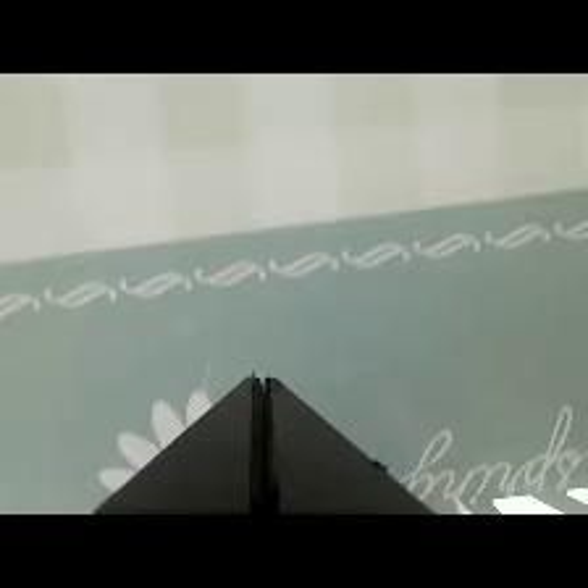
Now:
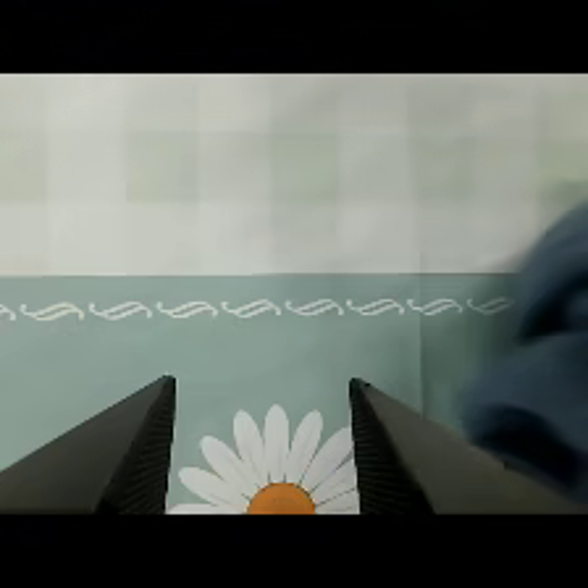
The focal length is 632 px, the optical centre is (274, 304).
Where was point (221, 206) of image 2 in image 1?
[102, 168]
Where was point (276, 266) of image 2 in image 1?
[178, 233]
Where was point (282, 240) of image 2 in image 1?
[180, 201]
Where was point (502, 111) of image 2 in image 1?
out of view
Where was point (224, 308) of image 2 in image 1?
[123, 289]
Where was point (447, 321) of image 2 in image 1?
[388, 274]
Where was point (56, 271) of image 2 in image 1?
out of view
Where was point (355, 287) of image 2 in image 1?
[275, 247]
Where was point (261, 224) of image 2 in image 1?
[152, 185]
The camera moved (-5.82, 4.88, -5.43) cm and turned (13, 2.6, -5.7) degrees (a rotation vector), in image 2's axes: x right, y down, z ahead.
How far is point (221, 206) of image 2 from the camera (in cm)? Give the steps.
In image 1: (102, 168)
Lens distortion: small
Without the rotation = (102, 168) rotated by (-13, -2.6, 5.7) degrees = (83, 295)
Disparity in x = 83 − 221 = -138 px
Pixels from centre = 83 − 274 = -191 px
Depth = (focal length × move right − pixels from centre × move ahead) / disparity = (632 × (-5.82) − (-191) × (-5.43)) / (-138) = (-3678.24 − 1037.13) / (-138) = -4715.37 / (-138) = 34.2 cm
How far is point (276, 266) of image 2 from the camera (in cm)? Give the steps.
In image 1: (178, 233)
Lens distortion: small
Without the rotation = (178, 233) rotated by (-13, -2.6, 5.7) degrees = (149, 366)
Disparity in x = 149 − 276 = -127 px
Pixels from centre = 149 − 274 = -125 px
Depth = (focal length × move right − pixels from centre × move ahead) / disparity = (632 × (-5.82) − (-125) × (-5.43)) / (-127) = (-3678.24 − 678.75) / (-127) = -4356.99 / (-127) = 34.3 cm
